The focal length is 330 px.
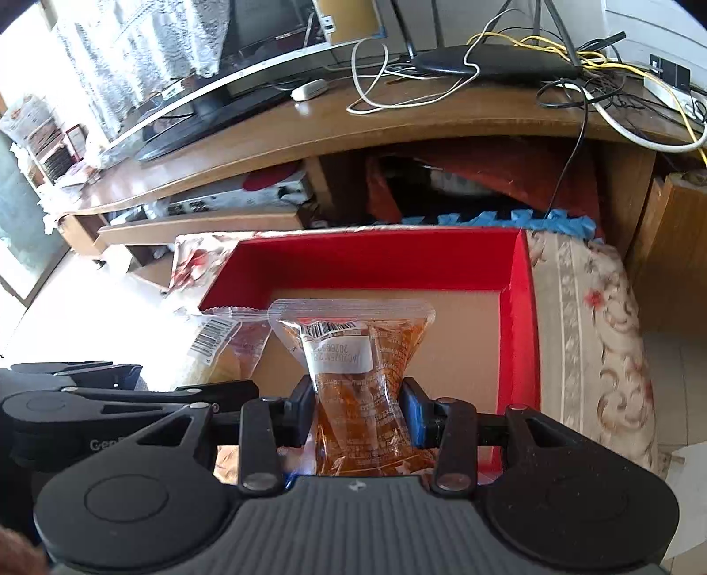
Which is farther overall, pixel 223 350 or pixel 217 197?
pixel 217 197

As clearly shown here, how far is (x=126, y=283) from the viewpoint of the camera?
3.488 feet

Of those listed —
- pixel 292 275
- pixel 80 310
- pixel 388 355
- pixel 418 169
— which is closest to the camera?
pixel 388 355

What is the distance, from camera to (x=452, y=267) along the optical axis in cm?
28.6

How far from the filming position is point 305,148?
319 mm

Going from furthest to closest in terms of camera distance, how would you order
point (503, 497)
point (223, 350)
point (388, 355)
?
point (223, 350) > point (388, 355) > point (503, 497)

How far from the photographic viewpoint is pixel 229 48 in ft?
1.363

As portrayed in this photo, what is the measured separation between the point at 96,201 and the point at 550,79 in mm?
932

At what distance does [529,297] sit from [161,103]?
789 mm

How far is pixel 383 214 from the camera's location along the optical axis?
41.6 centimetres

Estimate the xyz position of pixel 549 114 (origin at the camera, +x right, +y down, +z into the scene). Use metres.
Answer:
(0.187, -0.188, 0.240)

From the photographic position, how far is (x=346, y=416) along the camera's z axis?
118 millimetres

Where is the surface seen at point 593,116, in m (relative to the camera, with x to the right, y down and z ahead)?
(0.232, -0.187, 0.219)

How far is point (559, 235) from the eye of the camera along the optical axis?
11.41 inches

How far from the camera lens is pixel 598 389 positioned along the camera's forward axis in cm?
20.3

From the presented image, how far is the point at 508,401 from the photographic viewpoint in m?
0.223

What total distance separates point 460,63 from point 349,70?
31.7cm

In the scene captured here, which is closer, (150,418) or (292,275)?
(150,418)

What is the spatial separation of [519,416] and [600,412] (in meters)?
0.189

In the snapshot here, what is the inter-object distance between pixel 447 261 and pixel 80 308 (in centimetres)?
156.6

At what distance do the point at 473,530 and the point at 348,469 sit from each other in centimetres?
7.5

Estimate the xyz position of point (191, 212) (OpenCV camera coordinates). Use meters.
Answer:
(-0.290, -0.166, 0.511)

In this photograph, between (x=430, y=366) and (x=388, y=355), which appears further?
(x=430, y=366)
